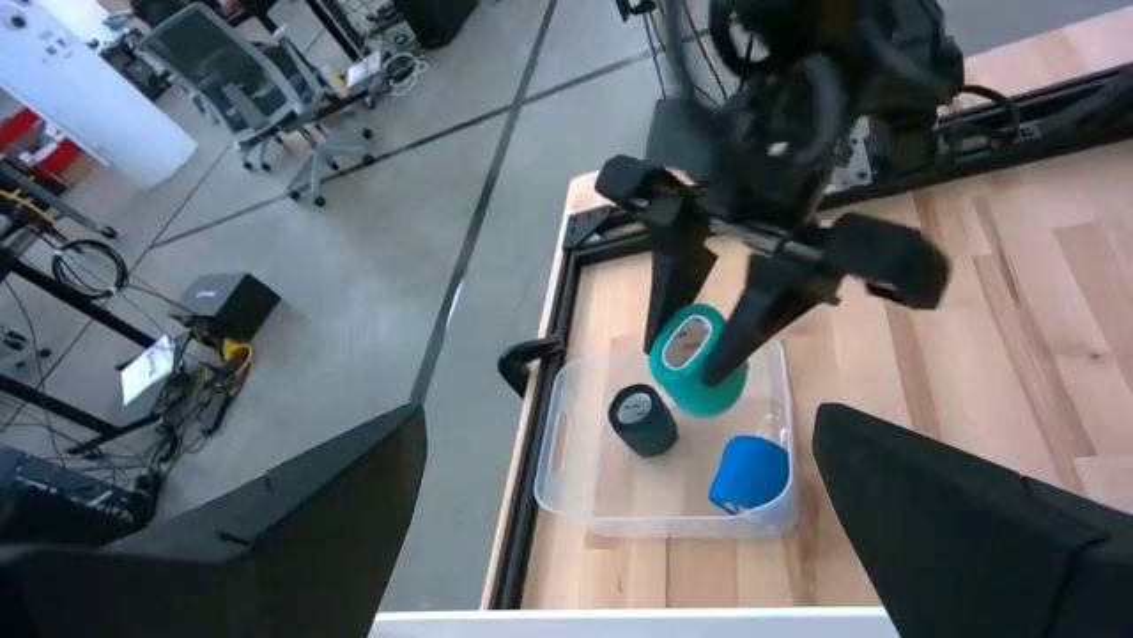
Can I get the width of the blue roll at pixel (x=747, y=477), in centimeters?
4.9 cm

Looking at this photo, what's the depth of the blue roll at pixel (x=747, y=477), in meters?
0.417 m

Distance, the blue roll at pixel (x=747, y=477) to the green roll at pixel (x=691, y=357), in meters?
0.159 m

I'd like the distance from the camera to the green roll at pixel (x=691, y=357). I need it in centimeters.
30.7 cm

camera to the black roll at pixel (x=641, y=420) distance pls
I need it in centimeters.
46.9 cm

